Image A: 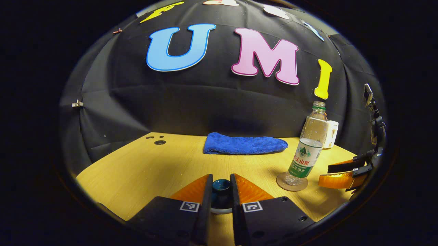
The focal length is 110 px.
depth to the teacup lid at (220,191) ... 11 cm
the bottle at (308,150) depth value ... 16 cm
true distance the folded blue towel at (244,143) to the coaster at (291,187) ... 29 cm
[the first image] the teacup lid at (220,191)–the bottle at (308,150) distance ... 19 cm
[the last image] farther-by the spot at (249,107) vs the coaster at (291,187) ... 29 cm
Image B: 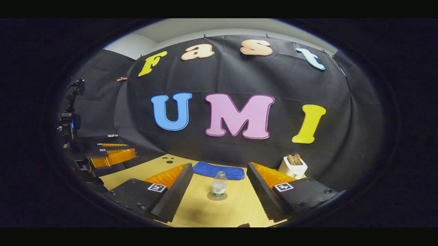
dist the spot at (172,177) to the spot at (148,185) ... 4 cm
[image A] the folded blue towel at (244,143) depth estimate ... 44 cm
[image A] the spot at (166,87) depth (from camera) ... 41 cm
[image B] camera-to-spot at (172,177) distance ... 11 cm
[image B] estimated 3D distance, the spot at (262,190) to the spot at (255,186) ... 2 cm
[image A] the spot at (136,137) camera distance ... 53 cm
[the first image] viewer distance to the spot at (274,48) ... 32 cm
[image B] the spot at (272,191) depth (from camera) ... 7 cm
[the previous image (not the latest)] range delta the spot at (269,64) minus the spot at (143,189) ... 20 cm
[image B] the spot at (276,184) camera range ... 9 cm
